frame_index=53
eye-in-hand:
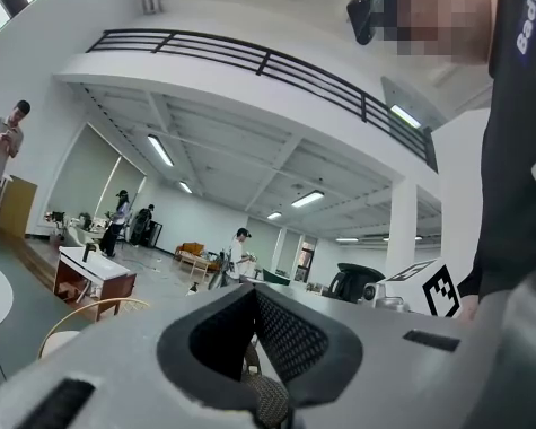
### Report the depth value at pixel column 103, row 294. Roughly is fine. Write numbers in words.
ninety-nine centimetres

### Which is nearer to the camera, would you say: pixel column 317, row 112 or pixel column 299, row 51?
pixel column 317, row 112

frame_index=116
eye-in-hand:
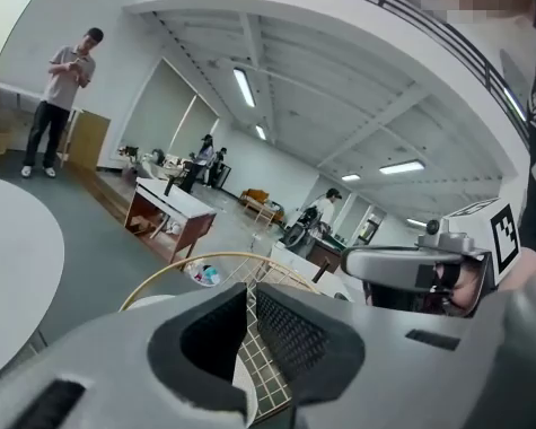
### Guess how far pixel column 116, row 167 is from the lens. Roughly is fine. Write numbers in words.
two hundred sixty-two centimetres

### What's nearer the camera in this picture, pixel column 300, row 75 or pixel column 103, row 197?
pixel column 103, row 197

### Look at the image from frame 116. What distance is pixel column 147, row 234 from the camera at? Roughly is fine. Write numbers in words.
one hundred sixty centimetres

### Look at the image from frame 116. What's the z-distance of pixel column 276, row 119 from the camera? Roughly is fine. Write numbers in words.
four hundred thirty-two centimetres

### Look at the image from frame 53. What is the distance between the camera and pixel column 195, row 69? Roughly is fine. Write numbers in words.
one hundred thirty-six centimetres

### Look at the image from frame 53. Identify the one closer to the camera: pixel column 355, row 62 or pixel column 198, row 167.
pixel column 355, row 62

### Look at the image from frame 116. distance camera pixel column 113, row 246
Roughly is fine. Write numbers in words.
ninety-seven centimetres

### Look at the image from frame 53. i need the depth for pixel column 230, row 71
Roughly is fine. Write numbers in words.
one hundred forty-five centimetres

